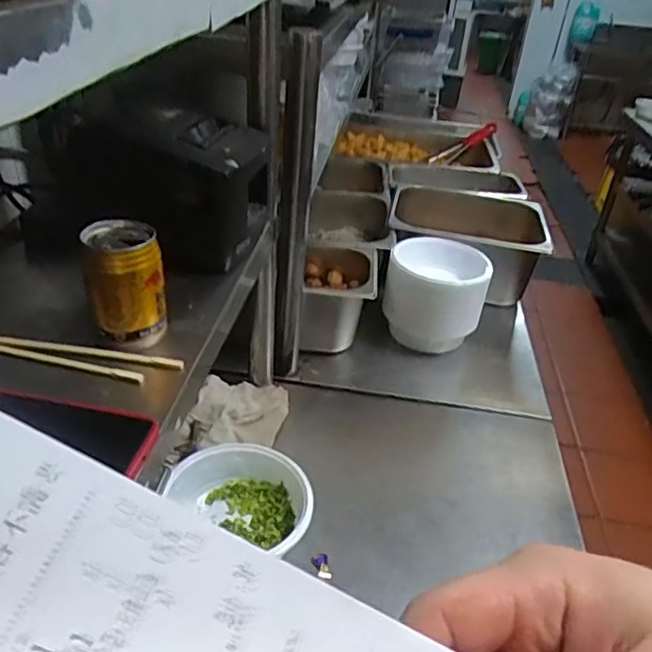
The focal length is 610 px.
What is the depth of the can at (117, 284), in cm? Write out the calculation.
Endpoints: (116, 219), (134, 348)
Real size: about 11.3 cm
Apparent size = sqrt((134 - 116)^2 + (348 - 219)^2) = 130 px
Distance from the camera = focal length * real size / apparent size = 610 * 11.3 / 130 = 53.0 cm
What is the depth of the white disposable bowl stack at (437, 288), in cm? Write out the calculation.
Endpoints: (437, 237), (437, 354)
Real size: about 20.5 cm
Apparent size = 354 - 237 = 117 px
Distance from the camera = focal length * real size / apparent size = 610 * 20.5 / 117 = 106.9 cm
